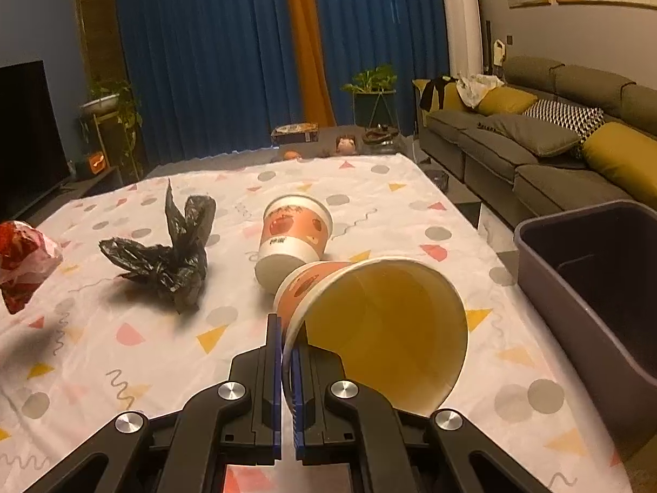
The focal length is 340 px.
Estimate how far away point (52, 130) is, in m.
1.58
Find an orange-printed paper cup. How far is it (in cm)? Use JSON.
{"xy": [296, 224], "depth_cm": 28.9}
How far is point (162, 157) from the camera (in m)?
3.25
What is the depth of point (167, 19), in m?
2.55
